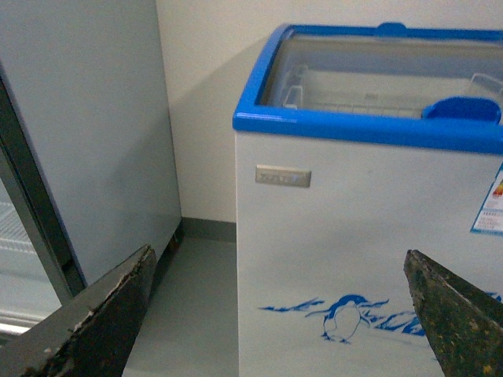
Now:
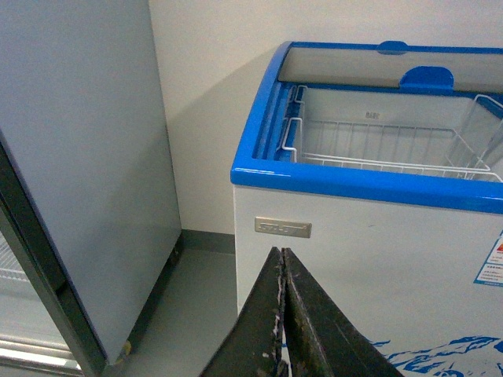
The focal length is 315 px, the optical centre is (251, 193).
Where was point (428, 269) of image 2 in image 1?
[426, 218]
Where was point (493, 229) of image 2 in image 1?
[490, 171]
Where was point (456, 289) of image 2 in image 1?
[453, 239]
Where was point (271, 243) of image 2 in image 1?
[271, 195]
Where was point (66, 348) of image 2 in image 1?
hidden
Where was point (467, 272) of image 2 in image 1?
[464, 219]
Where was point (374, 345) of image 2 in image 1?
[373, 305]
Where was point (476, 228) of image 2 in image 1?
[472, 171]
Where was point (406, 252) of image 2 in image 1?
[405, 200]
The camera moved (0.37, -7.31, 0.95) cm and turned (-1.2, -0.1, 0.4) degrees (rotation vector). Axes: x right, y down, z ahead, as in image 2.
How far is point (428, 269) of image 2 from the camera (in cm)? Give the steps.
Match in image 1: (426, 218)
Lens distortion: small
Corrected for the turn = (426, 218) rotated by (1.2, 0.1, -0.4) degrees = (427, 210)
Disparity in y = 210 - 269 = -59 px
Pixels from centre = 210 - 193 = 17 px
Depth = (focal length * move down - pixels from centre * move ahead) / disparity = (315 * (-7.31) - 17 * 0.95) / (-59) = (-2302.65 - 16.15) / (-59) = -2318.8 / (-59) = 39.3 cm
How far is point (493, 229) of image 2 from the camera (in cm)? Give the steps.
Match in image 1: (490, 171)
Lens distortion: small
Corrected for the turn = (490, 171) rotated by (1.2, 0.1, -0.4) degrees = (491, 163)
Disparity in y = 163 - 229 = -66 px
Pixels from centre = 163 - 193 = -30 px
Depth = (focal length * move down - pixels from centre * move ahead) / disparity = (315 * (-7.31) - (-30) * 0.95) / (-66) = (-2302.65 - (-28.5)) / (-66) = -2274.15 / (-66) = 34.5 cm
